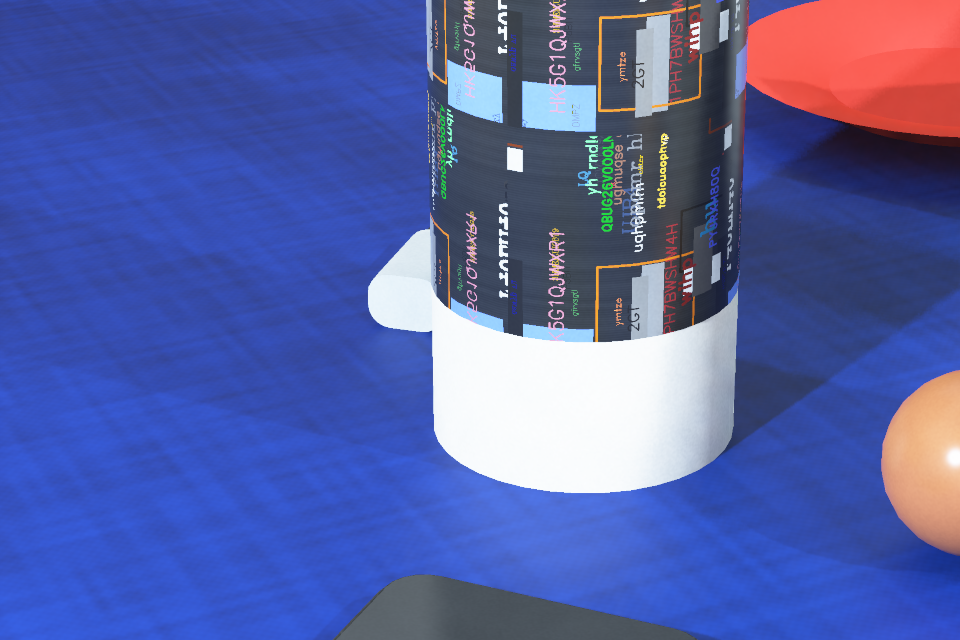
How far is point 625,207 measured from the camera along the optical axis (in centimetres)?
58.3

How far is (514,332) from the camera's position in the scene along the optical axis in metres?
0.600

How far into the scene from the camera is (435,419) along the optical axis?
2.101 ft

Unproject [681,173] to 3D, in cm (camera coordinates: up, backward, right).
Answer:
(3.4, -58.6, 4.6)

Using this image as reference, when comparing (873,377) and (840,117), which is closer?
(873,377)

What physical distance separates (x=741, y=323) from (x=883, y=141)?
0.154 meters

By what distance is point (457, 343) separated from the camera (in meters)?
0.615

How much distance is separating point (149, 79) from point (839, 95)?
0.786ft

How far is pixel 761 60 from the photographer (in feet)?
2.845

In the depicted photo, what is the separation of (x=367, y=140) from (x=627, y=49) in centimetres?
27.7

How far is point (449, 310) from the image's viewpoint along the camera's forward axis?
61.5 cm

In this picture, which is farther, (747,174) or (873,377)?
(747,174)

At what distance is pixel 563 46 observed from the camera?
1.861 feet

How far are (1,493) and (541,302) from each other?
0.139 m

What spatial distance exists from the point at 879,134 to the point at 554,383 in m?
0.271

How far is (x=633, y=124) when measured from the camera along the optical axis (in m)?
0.575

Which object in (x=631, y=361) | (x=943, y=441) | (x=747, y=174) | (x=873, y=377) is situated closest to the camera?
(x=943, y=441)

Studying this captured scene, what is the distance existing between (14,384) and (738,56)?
0.214 metres

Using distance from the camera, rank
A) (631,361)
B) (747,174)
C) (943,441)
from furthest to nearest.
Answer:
1. (747,174)
2. (631,361)
3. (943,441)

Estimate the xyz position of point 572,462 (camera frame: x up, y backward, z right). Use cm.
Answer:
(-3.4, -61.0, 2.2)

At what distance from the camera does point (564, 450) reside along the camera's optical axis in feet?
1.998

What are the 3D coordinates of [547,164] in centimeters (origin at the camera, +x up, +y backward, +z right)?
(3.5, -57.9, 1.5)
